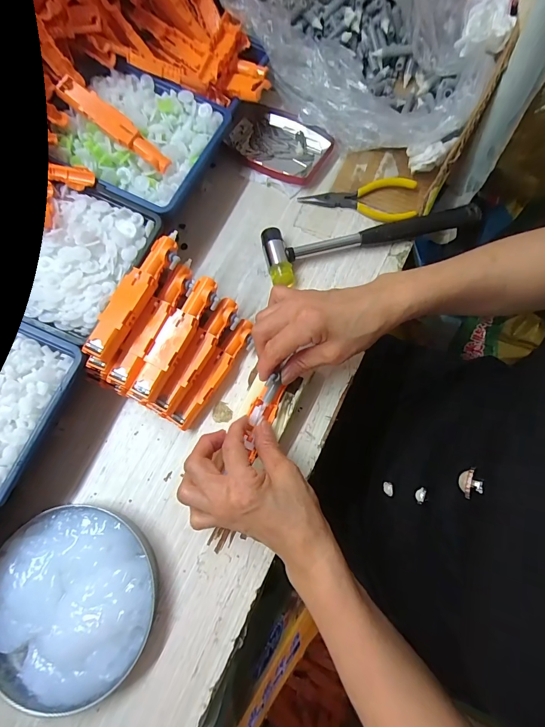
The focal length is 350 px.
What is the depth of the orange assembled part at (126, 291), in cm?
29.9
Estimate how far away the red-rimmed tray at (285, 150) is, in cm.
40.8
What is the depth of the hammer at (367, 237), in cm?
37.0
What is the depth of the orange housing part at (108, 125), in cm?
33.7
